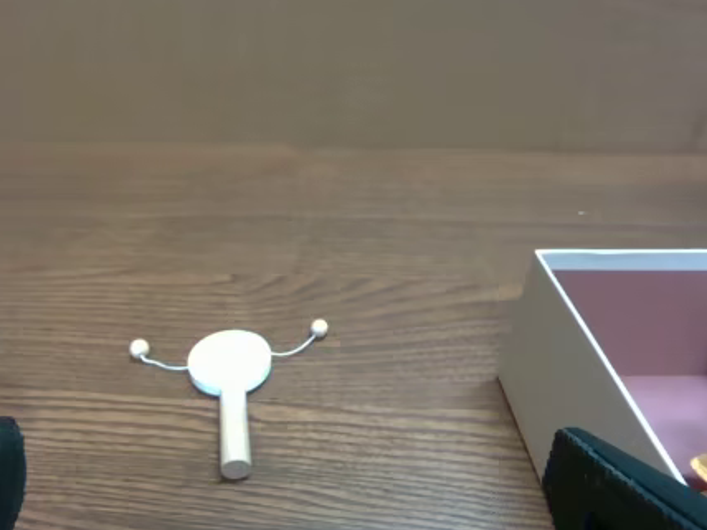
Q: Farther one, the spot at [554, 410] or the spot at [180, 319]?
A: the spot at [180, 319]
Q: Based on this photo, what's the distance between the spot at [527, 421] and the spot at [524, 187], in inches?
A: approx. 12.0 inches
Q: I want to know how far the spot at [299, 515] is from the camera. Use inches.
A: approx. 9.9 inches
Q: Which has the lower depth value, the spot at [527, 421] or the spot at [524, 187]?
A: the spot at [527, 421]
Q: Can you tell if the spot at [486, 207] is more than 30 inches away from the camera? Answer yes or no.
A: no
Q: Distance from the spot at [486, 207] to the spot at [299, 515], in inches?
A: approx. 13.3 inches
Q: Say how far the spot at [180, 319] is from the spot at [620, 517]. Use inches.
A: approx. 12.4 inches
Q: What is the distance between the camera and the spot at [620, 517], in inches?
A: approx. 3.2 inches
